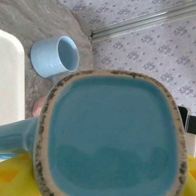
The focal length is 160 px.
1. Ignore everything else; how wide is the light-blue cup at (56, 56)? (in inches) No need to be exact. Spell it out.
four inches
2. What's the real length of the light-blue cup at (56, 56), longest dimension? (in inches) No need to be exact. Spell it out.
five inches
